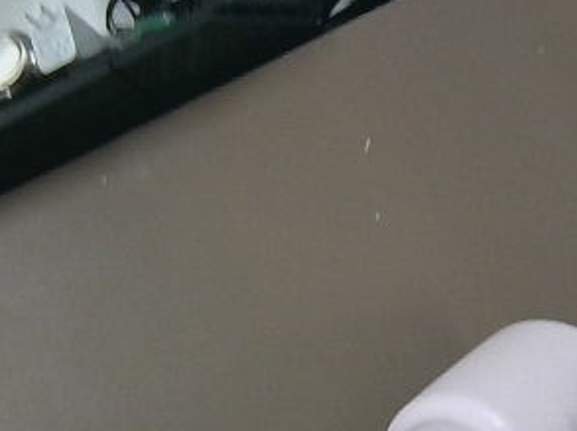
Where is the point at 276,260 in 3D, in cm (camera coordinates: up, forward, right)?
(-2.5, 50.1, -0.6)

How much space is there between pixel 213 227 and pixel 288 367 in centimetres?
9.3

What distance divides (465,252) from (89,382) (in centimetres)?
22.1

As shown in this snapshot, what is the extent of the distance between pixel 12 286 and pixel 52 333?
0.042 m

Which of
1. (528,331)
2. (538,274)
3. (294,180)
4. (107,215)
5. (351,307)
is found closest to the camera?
(528,331)

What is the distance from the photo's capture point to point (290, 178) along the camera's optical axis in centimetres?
51.3

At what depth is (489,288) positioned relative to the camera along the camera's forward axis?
0.451 metres

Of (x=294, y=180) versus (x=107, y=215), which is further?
(x=107, y=215)

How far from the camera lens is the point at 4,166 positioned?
0.570 meters

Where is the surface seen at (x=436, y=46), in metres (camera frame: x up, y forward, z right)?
(0.093, 0.504, 0.081)

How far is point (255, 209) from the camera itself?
0.515 meters

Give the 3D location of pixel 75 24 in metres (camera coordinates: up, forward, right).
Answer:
(0.133, 0.681, -0.148)

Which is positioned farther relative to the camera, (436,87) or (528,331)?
(436,87)

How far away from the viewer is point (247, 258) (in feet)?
1.666

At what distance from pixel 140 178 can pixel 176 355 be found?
110 mm

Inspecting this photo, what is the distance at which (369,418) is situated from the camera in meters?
0.454

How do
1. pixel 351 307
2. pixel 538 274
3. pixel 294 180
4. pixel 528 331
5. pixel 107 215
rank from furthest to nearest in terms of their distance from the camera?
pixel 107 215
pixel 294 180
pixel 351 307
pixel 538 274
pixel 528 331

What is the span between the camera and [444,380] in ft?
0.977

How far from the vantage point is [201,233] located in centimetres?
52.3

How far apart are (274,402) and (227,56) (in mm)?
200

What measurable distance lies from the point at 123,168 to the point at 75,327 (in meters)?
0.097

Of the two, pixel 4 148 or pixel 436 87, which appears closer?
pixel 436 87

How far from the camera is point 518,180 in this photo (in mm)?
463
